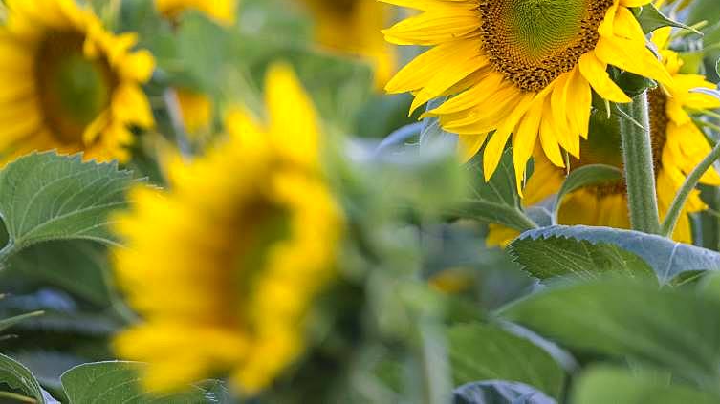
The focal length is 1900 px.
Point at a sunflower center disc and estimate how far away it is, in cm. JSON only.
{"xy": [542, 4], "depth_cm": 108.8}
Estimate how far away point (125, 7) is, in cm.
138.7
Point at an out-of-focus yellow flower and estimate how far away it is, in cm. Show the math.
Position in the image: (230, 249)
Opposite edges: (170, 390), (299, 86)
Size in the image = sqrt((299 - 170)**2 + (390 - 86)**2) = 330 px
Real size ~ 13.8 cm
Depth = focal length * real size / size in the image = 1900 * 13.8 / 330 = 79.5 cm
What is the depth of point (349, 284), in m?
0.77
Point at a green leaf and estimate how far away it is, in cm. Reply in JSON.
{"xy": [619, 254], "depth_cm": 98.4}
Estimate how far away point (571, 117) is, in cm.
101.5
